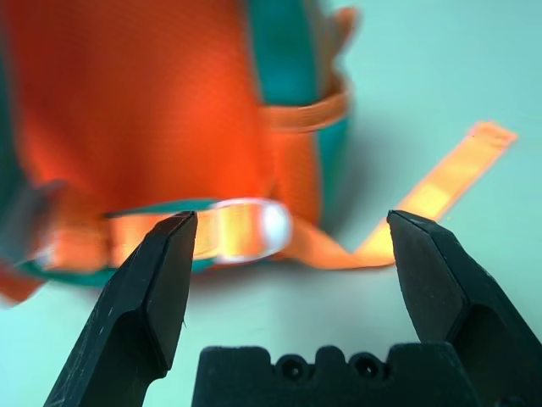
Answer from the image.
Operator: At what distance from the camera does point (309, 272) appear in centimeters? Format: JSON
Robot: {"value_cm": 23.6}
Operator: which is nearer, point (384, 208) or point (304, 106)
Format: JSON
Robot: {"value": "point (304, 106)"}
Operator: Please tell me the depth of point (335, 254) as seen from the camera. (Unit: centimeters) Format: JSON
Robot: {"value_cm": 21.5}
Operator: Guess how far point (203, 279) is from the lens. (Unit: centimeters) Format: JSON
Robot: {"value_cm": 24.8}
